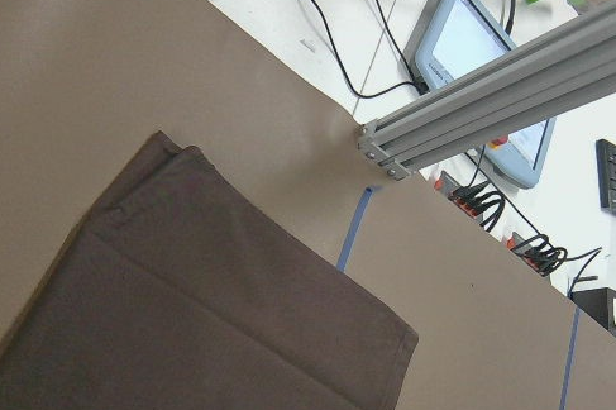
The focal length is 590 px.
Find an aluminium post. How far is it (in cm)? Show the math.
Location: (536, 75)
Endpoints: (542, 36), (571, 109)
Span in pixels = sqrt((571 - 542)^2 + (109 - 36)^2) = 79 px
Physical span: about 6.3 cm
Depth = focal length * physical span / span in pixels = 590 * 6.3 / 79 = 47.1 cm
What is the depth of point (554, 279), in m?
0.988
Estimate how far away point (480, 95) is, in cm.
50.7
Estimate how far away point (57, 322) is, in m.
0.416
